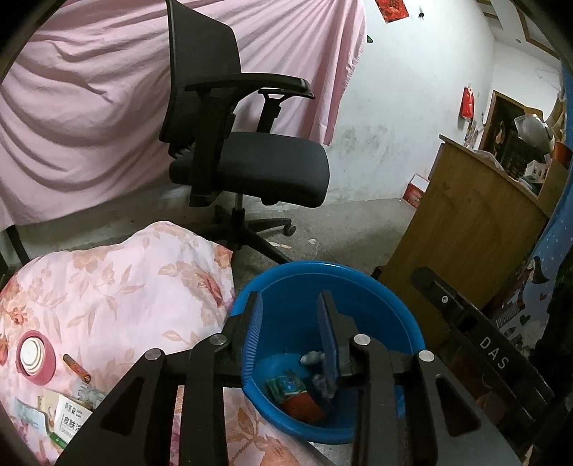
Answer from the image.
whether the blue bucket near 376,286 is farther from the viewer than the point at 284,193
nope

Say the depth of the point at 356,191. [centimeters] Round it. Don't use digits.
one hundred fifty-seven centimetres

How far from the camera would you say the point at 291,142 is? [centimeters] Round it. Don't use digits.
seventy-three centimetres

What is the distance between the camera and the point at 150,108? [centimeters] Round it. Don't use digits.
sixty centimetres

